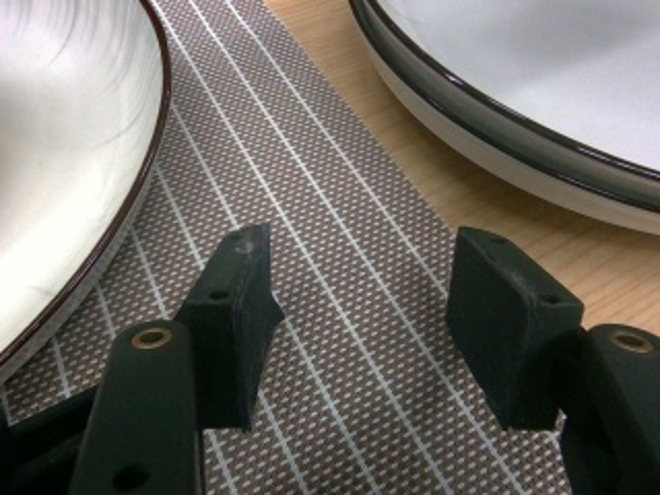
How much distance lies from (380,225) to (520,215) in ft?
0.131

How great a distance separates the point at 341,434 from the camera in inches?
3.76

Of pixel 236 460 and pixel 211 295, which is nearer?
pixel 211 295

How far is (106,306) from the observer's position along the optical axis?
0.359 ft

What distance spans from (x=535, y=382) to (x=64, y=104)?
0.473 ft

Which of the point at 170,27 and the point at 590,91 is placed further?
the point at 170,27

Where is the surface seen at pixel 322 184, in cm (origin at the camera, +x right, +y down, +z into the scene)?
(-0.2, -1.8, 13.0)

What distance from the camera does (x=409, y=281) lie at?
0.115 metres

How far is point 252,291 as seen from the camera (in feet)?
0.255

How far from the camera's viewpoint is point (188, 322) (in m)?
0.069

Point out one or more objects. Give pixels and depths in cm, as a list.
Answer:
- grey striped woven cloth mat [328,238]: 12.1 cm

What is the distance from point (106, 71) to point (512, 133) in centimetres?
11.6

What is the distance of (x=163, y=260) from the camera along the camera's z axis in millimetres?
116

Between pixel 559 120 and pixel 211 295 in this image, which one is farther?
pixel 559 120

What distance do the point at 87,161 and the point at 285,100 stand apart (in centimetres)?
6.4

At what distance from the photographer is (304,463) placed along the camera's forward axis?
0.092m

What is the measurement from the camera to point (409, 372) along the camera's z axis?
103 millimetres

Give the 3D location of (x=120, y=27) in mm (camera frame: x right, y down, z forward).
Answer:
(-61, -64, 128)
